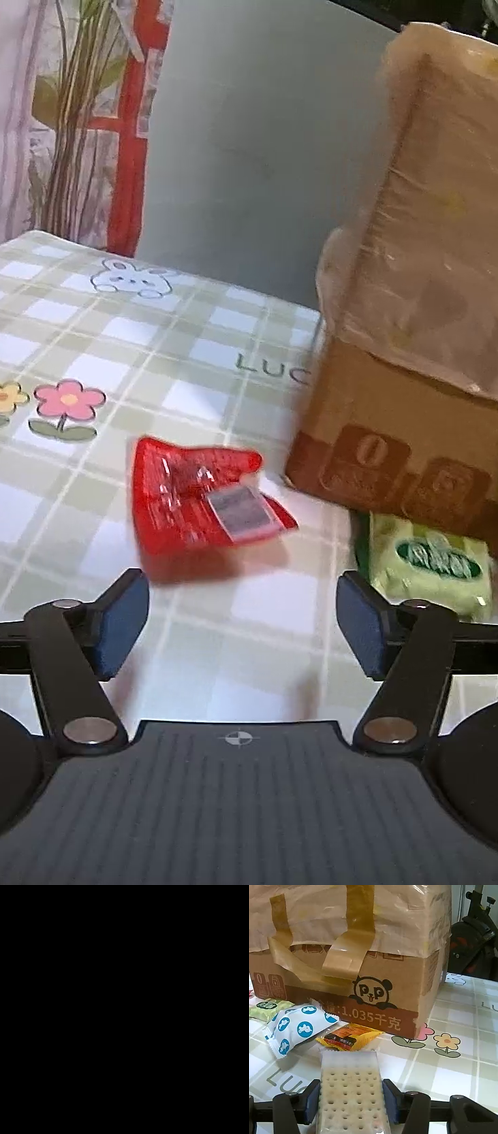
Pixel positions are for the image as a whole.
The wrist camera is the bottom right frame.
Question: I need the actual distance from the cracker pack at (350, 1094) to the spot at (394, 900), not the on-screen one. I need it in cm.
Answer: About 15.3 cm.

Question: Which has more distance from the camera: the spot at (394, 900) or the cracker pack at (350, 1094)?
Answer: The spot at (394, 900) is the more distant one.

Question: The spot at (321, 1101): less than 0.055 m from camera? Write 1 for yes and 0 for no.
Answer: 0

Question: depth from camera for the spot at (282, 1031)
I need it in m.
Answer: 0.197 m from the camera.

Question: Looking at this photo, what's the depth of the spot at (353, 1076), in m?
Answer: It's 0.130 m away.

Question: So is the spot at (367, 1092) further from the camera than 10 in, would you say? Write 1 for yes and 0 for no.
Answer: 0

